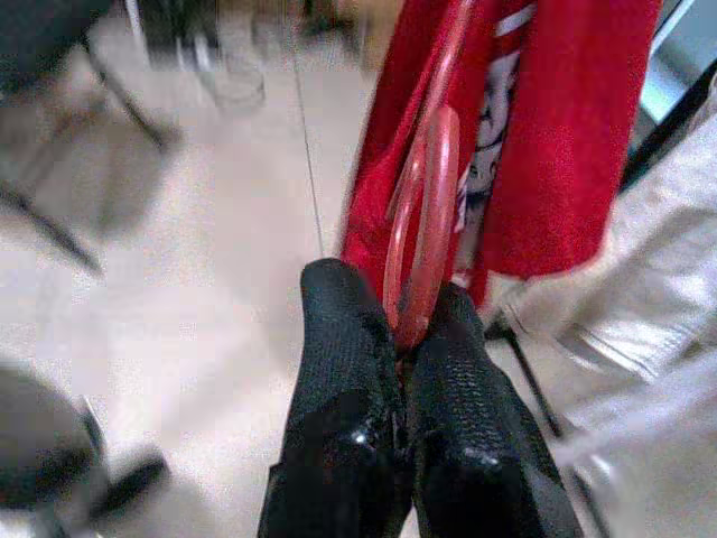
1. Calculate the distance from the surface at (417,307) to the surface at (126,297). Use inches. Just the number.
37.6
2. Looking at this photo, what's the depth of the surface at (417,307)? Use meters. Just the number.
0.072
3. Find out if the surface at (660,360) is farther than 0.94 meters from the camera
no
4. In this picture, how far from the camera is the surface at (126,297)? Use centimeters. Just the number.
89.8
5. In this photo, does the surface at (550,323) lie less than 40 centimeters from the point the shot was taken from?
no
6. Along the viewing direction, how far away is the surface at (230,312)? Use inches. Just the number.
35.5
